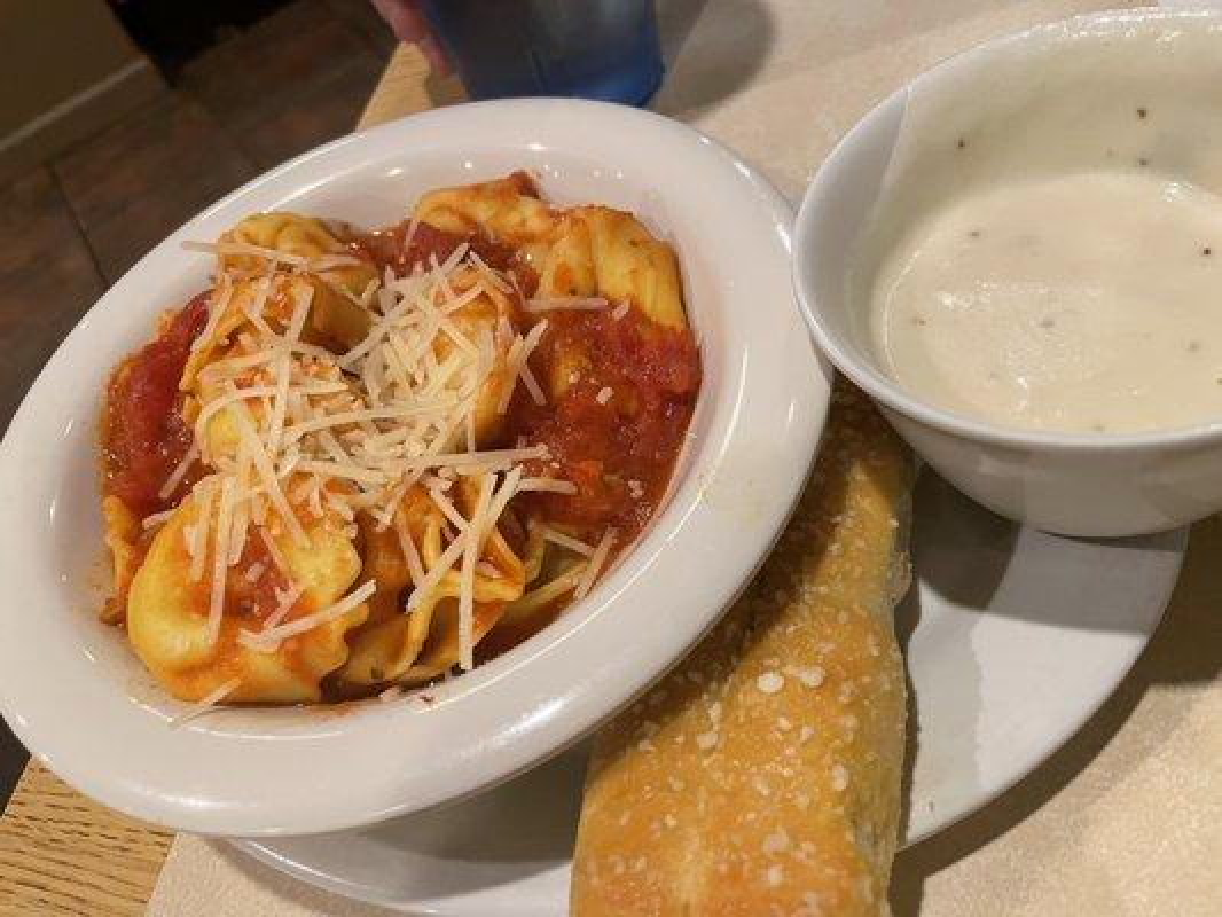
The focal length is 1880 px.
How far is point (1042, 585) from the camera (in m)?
0.380
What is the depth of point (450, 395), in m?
0.398
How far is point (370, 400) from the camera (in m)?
0.404
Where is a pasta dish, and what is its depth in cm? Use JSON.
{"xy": [390, 443], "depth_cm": 39.2}
